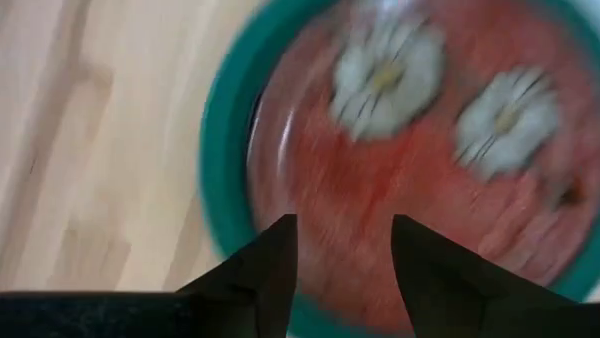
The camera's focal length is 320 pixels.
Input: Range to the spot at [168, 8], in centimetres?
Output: It's 20.2 cm away.
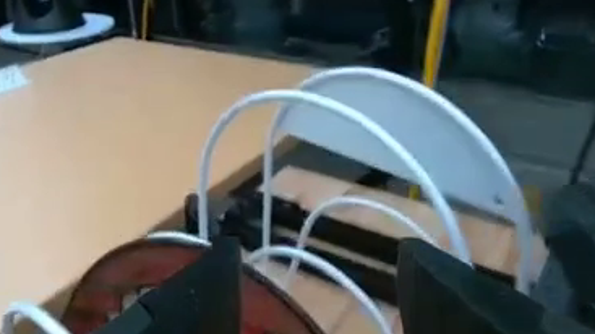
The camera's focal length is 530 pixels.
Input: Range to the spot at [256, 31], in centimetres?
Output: It's 276.7 cm away.
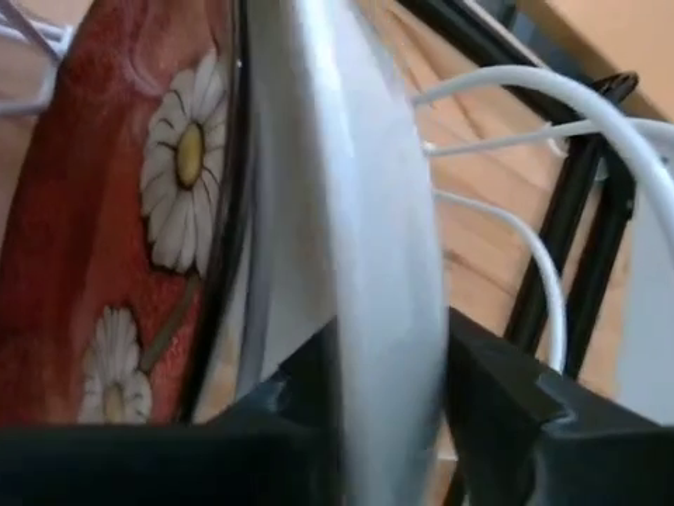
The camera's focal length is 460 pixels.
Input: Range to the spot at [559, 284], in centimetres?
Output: It's 36.0 cm away.
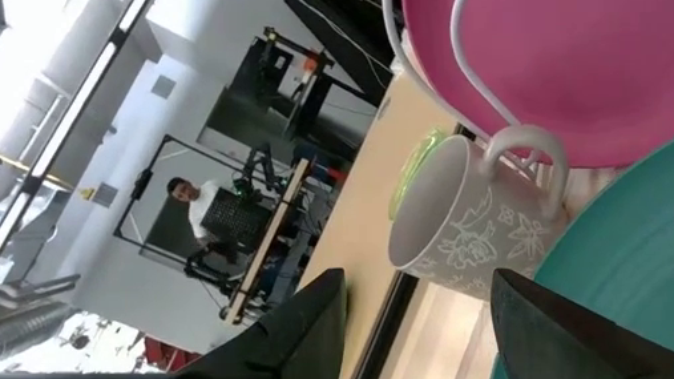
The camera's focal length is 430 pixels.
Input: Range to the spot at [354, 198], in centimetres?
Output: It's 110.2 cm away.
